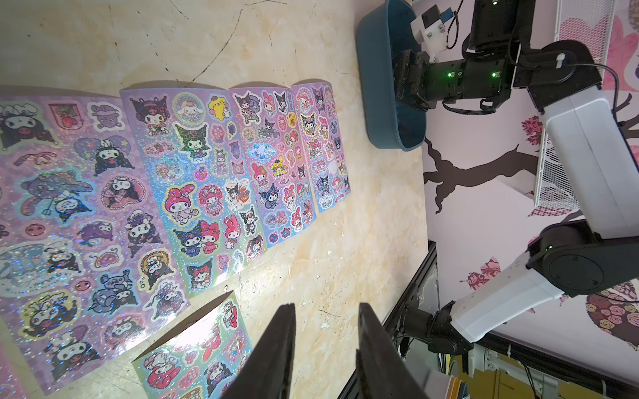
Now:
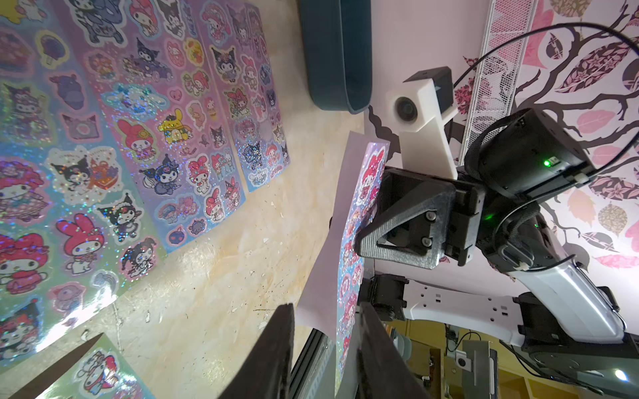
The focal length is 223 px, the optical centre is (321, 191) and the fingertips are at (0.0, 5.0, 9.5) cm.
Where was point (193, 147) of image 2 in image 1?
[287, 178]
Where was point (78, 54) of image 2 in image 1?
[240, 130]
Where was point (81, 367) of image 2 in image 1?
[223, 306]
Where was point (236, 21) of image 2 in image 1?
[317, 96]
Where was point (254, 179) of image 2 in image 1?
[322, 202]
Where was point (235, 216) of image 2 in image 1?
[308, 229]
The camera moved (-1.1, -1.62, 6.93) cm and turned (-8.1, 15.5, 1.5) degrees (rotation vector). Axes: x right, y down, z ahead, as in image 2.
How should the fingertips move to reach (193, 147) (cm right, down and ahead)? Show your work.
Match in image 1: (287, 178)
Lens distortion: small
Corrected for the turn = (287, 178) rotated by (8.1, -15.5, -1.5) degrees = (219, 145)
Disparity in x = 219 - 193 = 26 px
Pixels from centre = 219 - 321 = -102 px
Depth = (focal length · move right - pixels from centre · move ahead) / disparity = (223 · (-1.1) - (-102) · 6.93) / 26 = (-245.3 - (-706.86)) / 26 = 461.56 / 26 = 17.8 cm
Right of the camera ≈ -10.2 cm
Down from the camera ≈ -3.3 cm
From the fingertips = (right, down, depth) - fingertips = (-10.2, -3.3, 17.8) - (0.0, 5.0, 9.5) = (-10.2, -8.3, 8.3) cm
Would closing now pinch that exact spot? no
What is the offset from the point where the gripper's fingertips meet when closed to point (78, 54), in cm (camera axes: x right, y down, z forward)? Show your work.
Match in image 1: (240, 130)
Lens distortion: small
Corrected for the turn = (240, 130) rotated by (8.1, -15.5, -1.5) degrees = (152, 85)
Disparity in x = 152 - 78 = 74 px
Pixels from centre = 152 - 321 = -169 px
Depth = (focal length · move right - pixels from centre · move ahead) / disparity = (223 · (-1.1) - (-169) · 6.93) / 74 = (-245.3 - (-1171.17)) / 74 = 925.87 / 74 = 12.5 cm
Right of the camera ≈ -13.7 cm
Down from the camera ≈ -7.2 cm
From the fingertips = (right, down, depth) - fingertips = (-13.7, -7.2, 12.5) - (0.0, 5.0, 9.5) = (-13.7, -12.2, 3.0) cm
Would closing now pinch that exact spot? no
